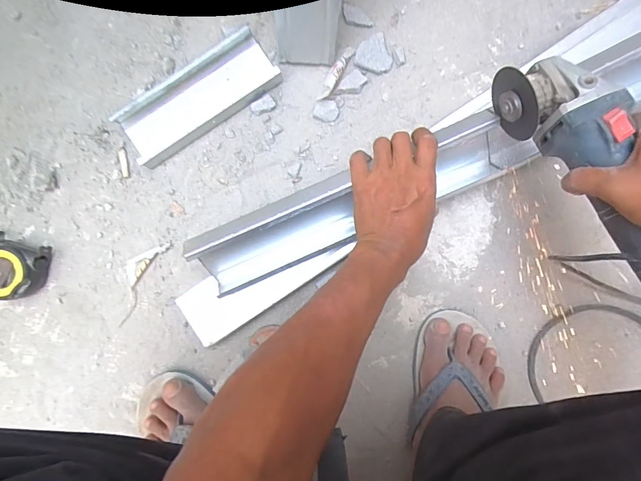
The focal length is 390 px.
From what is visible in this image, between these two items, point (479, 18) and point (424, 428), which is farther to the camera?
point (479, 18)

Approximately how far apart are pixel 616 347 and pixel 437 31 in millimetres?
486

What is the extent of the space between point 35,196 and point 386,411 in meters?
0.550

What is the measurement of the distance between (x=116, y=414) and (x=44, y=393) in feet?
0.327

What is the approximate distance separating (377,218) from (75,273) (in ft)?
1.353

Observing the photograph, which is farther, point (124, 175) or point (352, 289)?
point (124, 175)

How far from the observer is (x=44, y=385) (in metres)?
0.516

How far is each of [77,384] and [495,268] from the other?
58.2cm

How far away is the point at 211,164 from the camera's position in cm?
52.6

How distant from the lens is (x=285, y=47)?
506mm

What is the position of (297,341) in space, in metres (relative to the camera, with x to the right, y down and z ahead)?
(-0.016, 0.071, 0.271)

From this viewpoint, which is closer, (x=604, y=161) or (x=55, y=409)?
(x=604, y=161)

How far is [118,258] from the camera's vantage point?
52.5 centimetres

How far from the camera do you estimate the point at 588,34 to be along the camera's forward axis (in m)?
0.491

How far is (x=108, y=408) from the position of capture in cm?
51.9

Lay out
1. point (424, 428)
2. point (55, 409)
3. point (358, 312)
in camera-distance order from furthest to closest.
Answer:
point (55, 409)
point (424, 428)
point (358, 312)

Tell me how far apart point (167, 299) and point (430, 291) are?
35.3 cm

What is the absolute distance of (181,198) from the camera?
20.59 inches

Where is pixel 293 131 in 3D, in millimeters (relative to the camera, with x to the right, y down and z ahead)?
(-37, -149, 529)

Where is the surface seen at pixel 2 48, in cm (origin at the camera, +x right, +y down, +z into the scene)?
(-43.6, -26.4, 53.1)

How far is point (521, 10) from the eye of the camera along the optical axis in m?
0.537

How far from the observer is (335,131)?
20.86 inches

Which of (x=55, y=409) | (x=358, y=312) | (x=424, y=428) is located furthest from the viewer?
(x=55, y=409)
